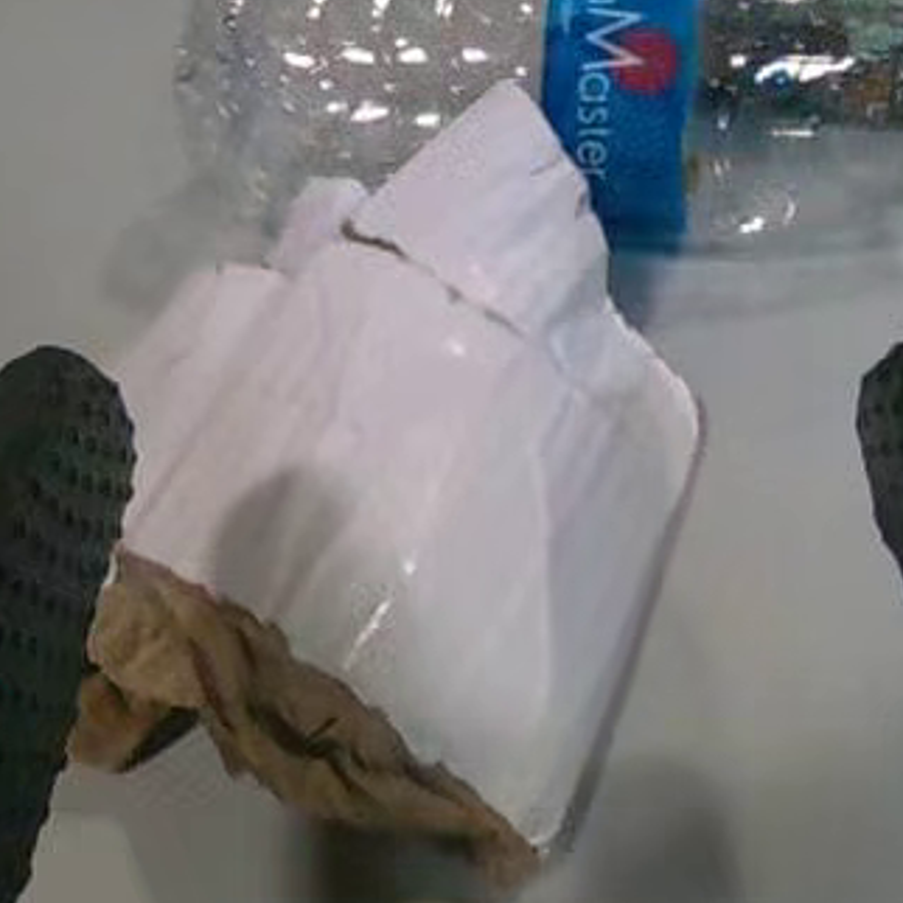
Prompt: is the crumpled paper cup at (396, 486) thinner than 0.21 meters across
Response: yes

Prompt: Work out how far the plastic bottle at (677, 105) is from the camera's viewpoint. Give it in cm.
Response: 17.7 centimeters

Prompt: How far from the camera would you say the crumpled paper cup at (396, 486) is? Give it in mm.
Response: 138 millimeters

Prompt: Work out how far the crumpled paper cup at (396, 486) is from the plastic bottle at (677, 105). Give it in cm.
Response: 7.9 centimeters

